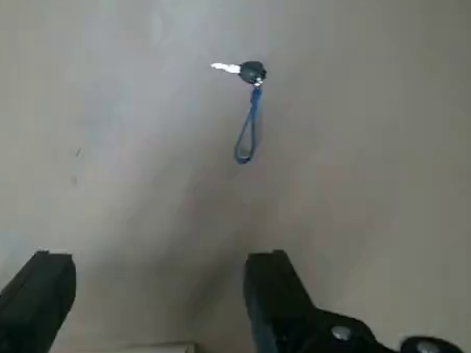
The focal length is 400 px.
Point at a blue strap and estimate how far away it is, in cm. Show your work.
Pixel: (242, 157)
Opposite edges: (240, 163), (260, 101)
Size in pixels = √((260 − 240)² + (163 − 101)²) = 65 px
Real size ≈ 8.2 cm
Distance from the camera = focal length × real size / size in pixels = 400 × 8.2 / 65 = 50.5 cm
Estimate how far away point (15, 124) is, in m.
0.505
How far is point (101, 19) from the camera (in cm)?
48.8
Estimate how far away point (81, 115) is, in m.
0.503
